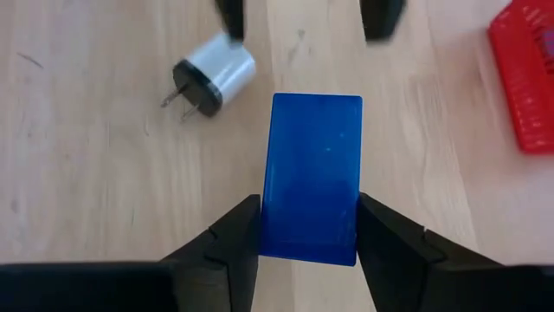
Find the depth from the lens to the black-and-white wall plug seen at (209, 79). 13.8 centimetres
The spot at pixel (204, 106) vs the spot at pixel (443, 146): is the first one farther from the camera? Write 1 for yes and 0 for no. 0
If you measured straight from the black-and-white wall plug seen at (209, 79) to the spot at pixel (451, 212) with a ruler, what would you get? 18.1 centimetres
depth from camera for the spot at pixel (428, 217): 18.8 centimetres
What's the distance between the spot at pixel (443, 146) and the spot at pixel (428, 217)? 5.6 centimetres
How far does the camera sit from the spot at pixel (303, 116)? 10.4 centimetres
